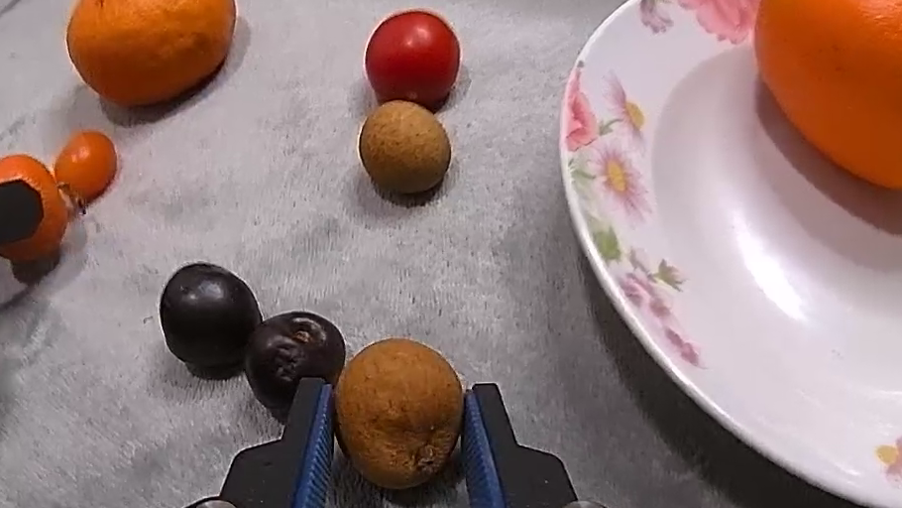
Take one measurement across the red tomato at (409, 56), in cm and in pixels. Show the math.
Real size ~ 3.1 cm
Endpoints: (365, 51), (459, 63)
Size in pixels = sqrt((459 - 365)**2 + (63 - 51)**2) = 95 px
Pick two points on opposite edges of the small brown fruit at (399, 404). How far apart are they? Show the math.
Real size ~ 3.0 cm
Endpoints: (399, 339), (399, 488)
Size in pixels = 488 - 339 = 149 px
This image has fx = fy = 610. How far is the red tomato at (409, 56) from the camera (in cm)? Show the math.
Depth = focal length * real size / size in pixels = 610 * 3.1 / 95 = 19.9 cm
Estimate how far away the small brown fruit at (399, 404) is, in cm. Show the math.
Depth = focal length * real size / size in pixels = 610 * 3.0 / 149 = 12.3 cm
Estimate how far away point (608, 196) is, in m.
0.13
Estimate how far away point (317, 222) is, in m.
0.18
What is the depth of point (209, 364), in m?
0.15
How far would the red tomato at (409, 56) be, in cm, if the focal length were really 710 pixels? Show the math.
Depth = focal length * real size / size in pixels = 710 * 3.1 / 95 = 23.2 cm
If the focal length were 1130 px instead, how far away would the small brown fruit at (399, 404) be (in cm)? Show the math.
Depth = focal length * real size / size in pixels = 1130 * 3.0 / 149 = 22.8 cm
